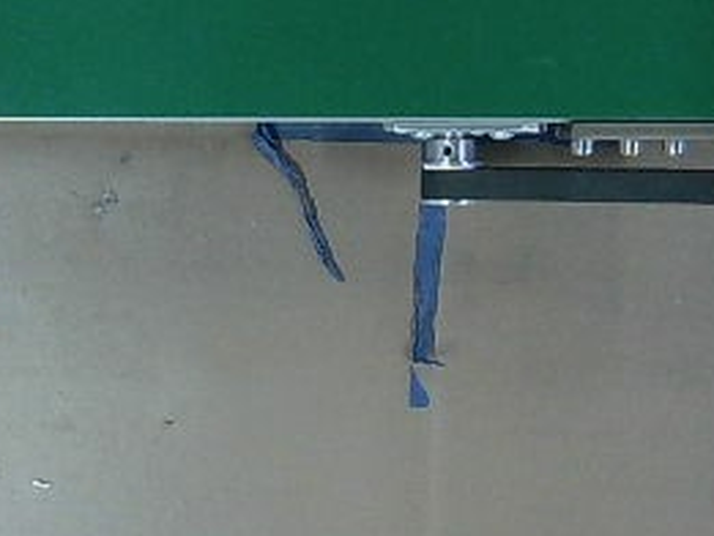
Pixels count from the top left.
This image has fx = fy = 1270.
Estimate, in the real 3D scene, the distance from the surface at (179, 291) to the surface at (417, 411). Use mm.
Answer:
98mm
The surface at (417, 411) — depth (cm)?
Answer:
46.9cm
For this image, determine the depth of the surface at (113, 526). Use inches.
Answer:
18.5in
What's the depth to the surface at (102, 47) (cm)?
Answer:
38.2cm
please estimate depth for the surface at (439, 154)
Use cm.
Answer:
41.1cm
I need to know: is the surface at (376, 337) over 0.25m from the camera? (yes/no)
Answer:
yes
